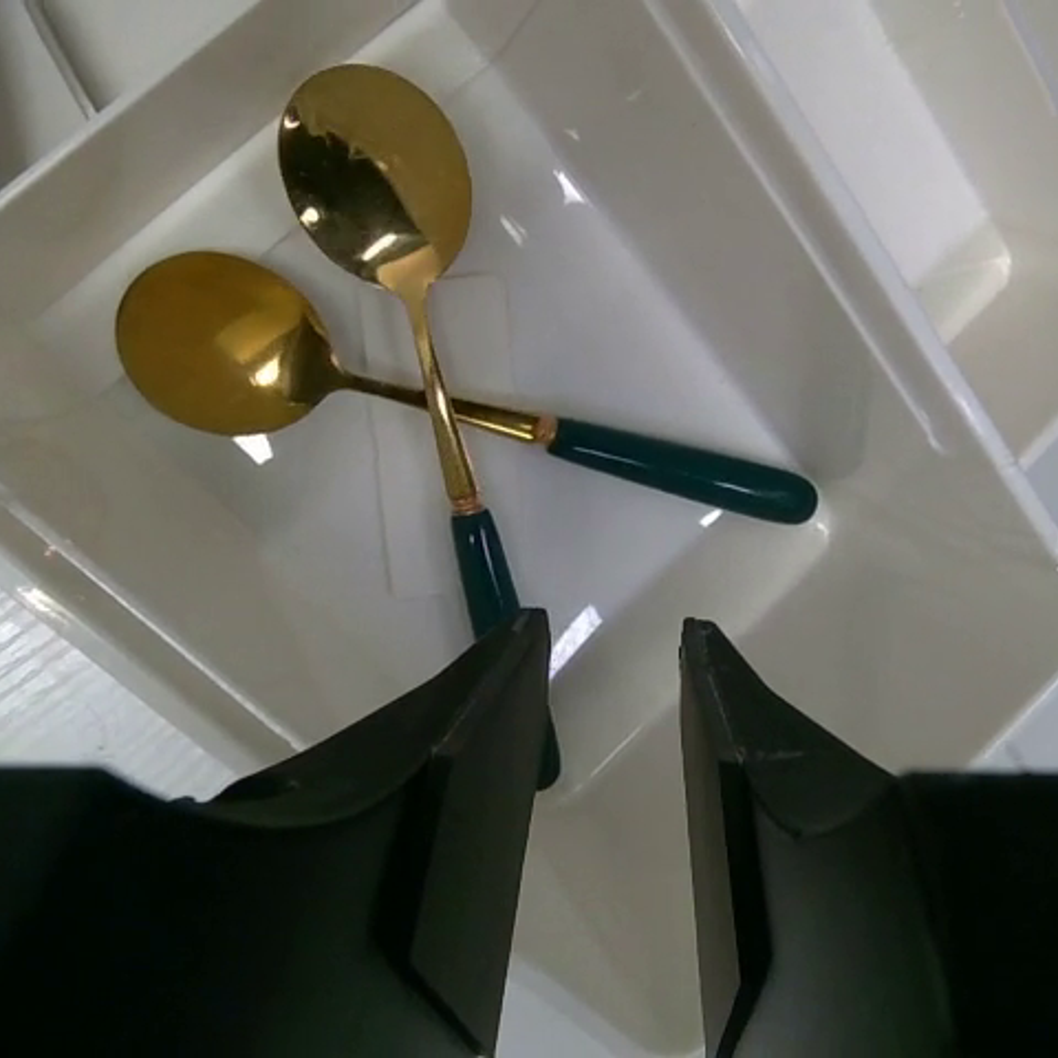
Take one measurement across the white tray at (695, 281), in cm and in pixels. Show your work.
Actual span ≈ 14.4 cm
Edges: (212, 751), (817, 150)
Span in pixels = √((817 − 212)² + (751 − 150)²) = 853 px
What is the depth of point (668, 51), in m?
0.15
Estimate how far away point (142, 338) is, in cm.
19.0
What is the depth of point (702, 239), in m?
0.20
